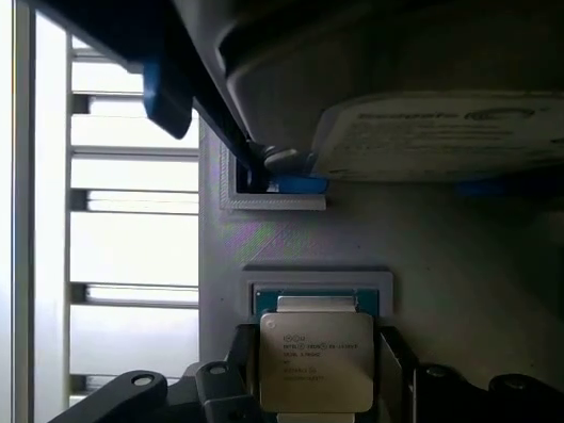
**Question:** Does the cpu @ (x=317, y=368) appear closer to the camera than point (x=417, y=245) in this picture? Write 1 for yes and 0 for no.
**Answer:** 1

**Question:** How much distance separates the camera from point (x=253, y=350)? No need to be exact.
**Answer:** 130 millimeters

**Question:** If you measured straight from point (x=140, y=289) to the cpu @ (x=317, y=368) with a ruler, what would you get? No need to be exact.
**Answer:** 82 millimeters

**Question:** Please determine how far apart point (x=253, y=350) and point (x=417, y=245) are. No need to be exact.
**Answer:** 77 millimeters

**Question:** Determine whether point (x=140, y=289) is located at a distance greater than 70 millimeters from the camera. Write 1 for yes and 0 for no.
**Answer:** 1

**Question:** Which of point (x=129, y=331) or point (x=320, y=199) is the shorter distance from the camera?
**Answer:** point (x=320, y=199)

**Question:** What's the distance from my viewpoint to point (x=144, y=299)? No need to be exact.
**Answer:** 175 millimeters

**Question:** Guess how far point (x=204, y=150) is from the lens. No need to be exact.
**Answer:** 167 millimeters

